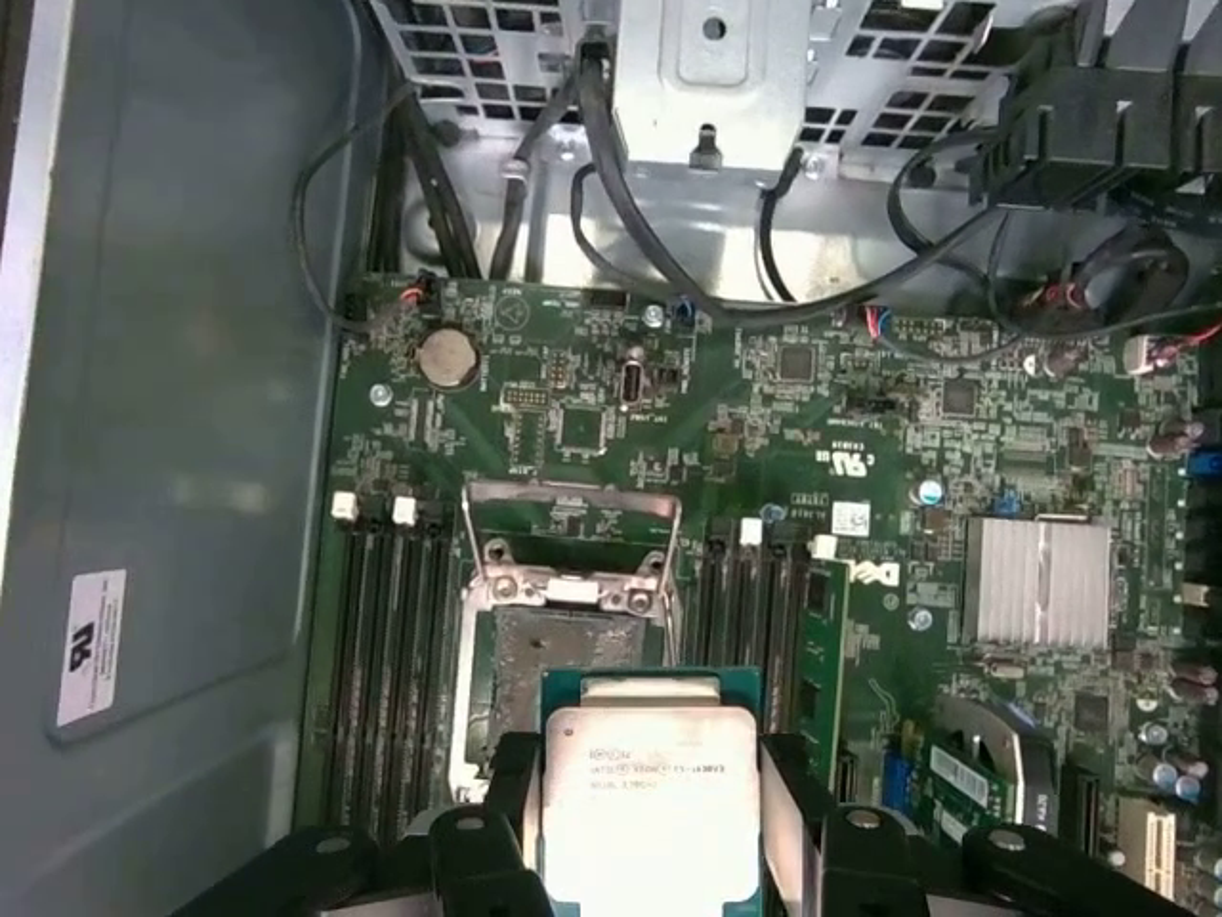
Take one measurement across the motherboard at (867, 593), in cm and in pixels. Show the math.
Real size: about 30.1 cm
Edge pixels: (320, 548), (1184, 620)
Size in the image = sqrt((1184 - 320)^2 + (620 - 548)^2) = 867 px
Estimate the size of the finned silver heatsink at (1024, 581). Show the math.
Real size: about 4.6 cm
Edge pixels: (967, 578), (1108, 587)
Size in the image = sqrt((1108 - 967)^2 + (587 - 578)^2) = 141 px
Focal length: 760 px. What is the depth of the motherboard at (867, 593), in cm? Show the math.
Depth = focal length * real size / size in the image = 760 * 30.1 / 867 = 26.4 cm
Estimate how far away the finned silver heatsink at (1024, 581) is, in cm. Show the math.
Depth = focal length * real size / size in the image = 760 * 4.6 / 141 = 24.8 cm
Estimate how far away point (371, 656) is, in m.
0.260
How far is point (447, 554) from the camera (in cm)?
26.1
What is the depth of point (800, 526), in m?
0.261
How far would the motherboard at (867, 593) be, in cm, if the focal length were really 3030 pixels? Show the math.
Depth = focal length * real size / size in the image = 3030 * 30.1 / 867 = 105.2 cm
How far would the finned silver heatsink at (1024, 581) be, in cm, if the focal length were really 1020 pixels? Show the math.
Depth = focal length * real size / size in the image = 1020 * 4.6 / 141 = 33.3 cm
